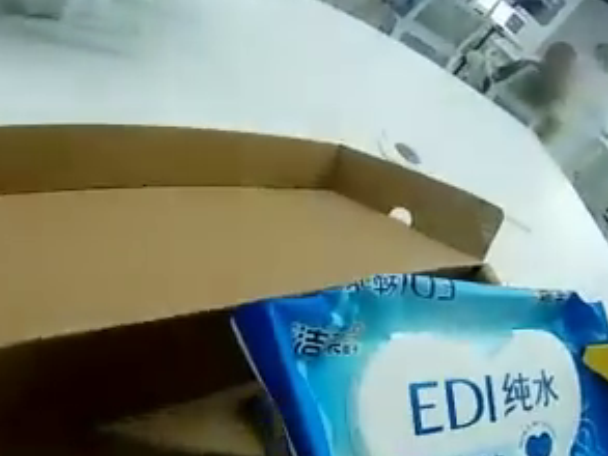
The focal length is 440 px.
For the open cardboard shoe box @ 131,303 and the spot at pixel 476,38, whose distance to the camera is larger? the spot at pixel 476,38
For the spot at pixel 499,81 and the spot at pixel 345,264, whose distance to the camera is larger? the spot at pixel 499,81
For the spot at pixel 536,27 and the spot at pixel 387,446, whose distance to the camera is larger? the spot at pixel 536,27
For the spot at pixel 445,262 and the spot at pixel 523,112, whose distance to the camera is larger? the spot at pixel 523,112
I need the actual distance from the spot at pixel 536,27 to the open cardboard shoe box @ 131,303, not the on-screen one. Roughly is fine. I get 399 cm.
Distance of the spot at pixel 499,81 relative to the spot at pixel 345,264? Roughly is fine. Around 294 cm.
